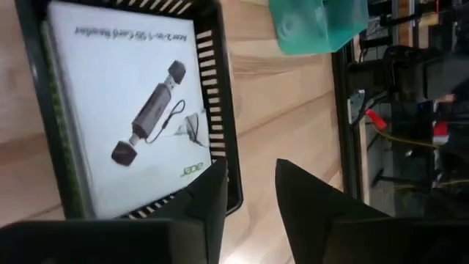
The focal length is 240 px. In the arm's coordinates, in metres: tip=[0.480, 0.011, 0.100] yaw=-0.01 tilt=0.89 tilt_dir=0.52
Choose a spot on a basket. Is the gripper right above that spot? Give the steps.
Basket: at (201, 11)
Going straight down, the gripper lands at: (168, 160)
Error right in the image ≈ 0.014 m
Error up in the image ≈ 0.103 m
Image right, in the arm's axes = (cos(yaw), sin(yaw)) = (cos(-0.01), sin(-0.01)) = (1.000, -0.010)
Image up, in the arm's axes = (-sin(yaw), cos(yaw)) = (0.010, 1.000)
Move = error right × image right + error up × image up = 0.014 × (1.000, -0.010) + 0.103 × (0.010, 1.000) = (0.015, 0.103) m
Target = tip + move = (0.480, 0.011) + (0.015, 0.103) = (0.495, 0.114) m
Distance to move = √(0.015² + 0.103²) = 0.104 m
Lined up (within 0.02 m)? 0.104 ≥ 0.02, so no
